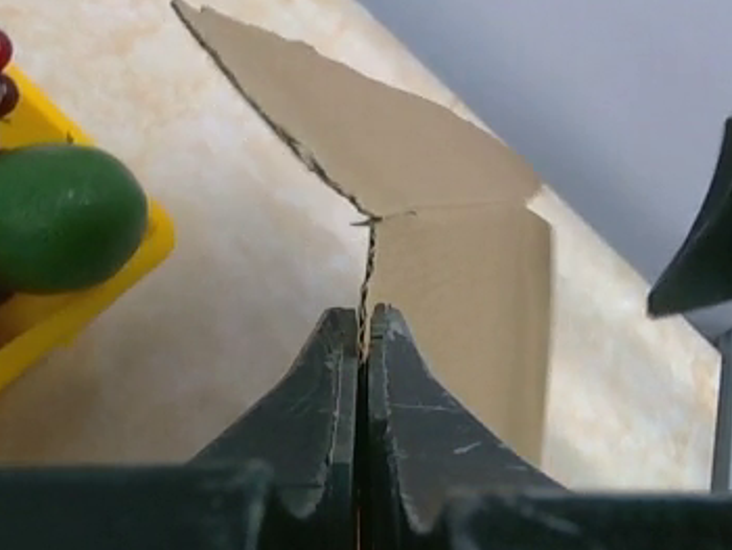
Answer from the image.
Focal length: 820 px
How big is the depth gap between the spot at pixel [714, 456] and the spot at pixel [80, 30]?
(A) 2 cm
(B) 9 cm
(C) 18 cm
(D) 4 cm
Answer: (C)
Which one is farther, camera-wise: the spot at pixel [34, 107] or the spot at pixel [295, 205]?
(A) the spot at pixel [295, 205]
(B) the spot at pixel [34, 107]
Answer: (A)
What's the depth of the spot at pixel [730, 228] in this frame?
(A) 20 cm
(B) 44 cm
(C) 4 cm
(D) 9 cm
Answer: (B)
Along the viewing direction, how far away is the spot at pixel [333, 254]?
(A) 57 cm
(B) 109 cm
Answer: (A)
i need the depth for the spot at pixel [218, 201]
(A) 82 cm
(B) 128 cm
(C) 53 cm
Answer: (C)
